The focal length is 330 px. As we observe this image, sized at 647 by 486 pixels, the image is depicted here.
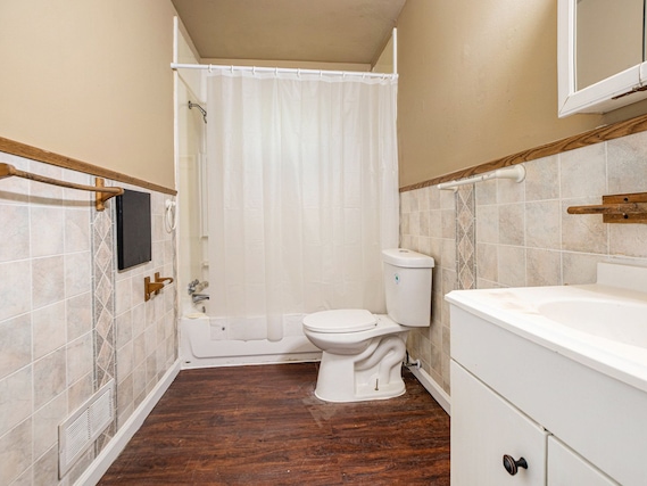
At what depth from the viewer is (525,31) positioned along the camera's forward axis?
44.0 inches

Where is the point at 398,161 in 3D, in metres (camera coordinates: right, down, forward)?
(0.53, -0.57, 2.31)

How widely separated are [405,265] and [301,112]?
1.23m

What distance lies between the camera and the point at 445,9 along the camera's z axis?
166cm

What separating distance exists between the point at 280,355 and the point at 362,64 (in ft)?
8.54

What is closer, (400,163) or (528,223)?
(528,223)

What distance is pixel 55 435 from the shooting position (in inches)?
43.1

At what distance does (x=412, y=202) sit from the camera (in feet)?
6.95

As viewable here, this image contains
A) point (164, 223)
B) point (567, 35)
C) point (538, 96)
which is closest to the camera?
point (567, 35)

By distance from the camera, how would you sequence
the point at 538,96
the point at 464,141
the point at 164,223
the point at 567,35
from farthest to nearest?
the point at 164,223 > the point at 464,141 > the point at 538,96 > the point at 567,35

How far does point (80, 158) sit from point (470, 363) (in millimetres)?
1414

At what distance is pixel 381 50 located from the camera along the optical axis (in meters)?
2.73

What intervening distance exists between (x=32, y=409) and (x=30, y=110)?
0.86 meters

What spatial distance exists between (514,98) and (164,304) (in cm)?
206

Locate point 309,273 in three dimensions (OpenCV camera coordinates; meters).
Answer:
(-0.09, 0.21, 2.26)

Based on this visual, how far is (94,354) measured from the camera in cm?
131

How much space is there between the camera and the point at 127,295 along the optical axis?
1581 mm

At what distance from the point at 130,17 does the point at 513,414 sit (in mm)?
2121

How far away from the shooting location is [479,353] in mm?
708

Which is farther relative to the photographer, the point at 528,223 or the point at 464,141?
the point at 464,141

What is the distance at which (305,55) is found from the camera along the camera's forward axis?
285 centimetres

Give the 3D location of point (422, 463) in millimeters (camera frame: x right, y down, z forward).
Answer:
(409, 908, 1357)

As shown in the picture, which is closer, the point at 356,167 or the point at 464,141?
the point at 464,141
